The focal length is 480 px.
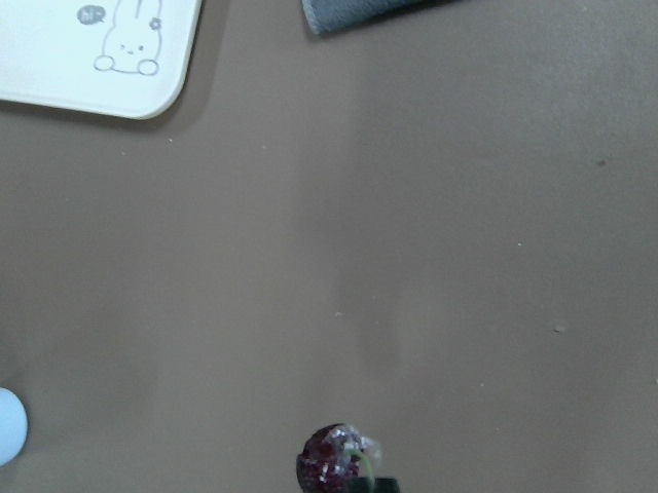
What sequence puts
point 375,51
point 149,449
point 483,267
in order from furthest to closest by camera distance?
point 149,449, point 375,51, point 483,267

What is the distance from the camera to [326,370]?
11.65 inches

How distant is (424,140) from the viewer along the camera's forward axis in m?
0.290

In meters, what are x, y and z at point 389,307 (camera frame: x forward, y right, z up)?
(0.288, 0.036, -0.038)

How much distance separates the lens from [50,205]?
0.372 meters

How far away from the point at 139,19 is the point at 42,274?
0.689 feet

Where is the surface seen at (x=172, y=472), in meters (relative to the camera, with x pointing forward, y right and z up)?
(0.321, -0.107, -0.155)

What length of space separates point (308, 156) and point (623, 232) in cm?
18.8

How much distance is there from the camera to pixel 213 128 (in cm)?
33.4

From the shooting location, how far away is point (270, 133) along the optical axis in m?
0.321

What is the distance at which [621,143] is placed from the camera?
258 mm

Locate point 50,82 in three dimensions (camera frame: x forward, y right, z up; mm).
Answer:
(380, -224, 130)

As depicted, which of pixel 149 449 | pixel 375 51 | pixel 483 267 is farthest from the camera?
pixel 149 449

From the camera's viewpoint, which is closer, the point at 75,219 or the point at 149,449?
the point at 149,449

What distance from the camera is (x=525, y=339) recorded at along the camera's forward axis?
0.865ft

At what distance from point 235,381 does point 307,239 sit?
10.5 centimetres

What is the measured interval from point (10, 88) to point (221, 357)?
29.1cm

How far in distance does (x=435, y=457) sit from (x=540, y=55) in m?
0.239

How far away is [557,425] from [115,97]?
0.368 meters

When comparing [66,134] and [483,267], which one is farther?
[66,134]

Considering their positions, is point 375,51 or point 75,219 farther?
point 75,219

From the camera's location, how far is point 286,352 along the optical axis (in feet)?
1.000

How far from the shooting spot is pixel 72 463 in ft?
1.134
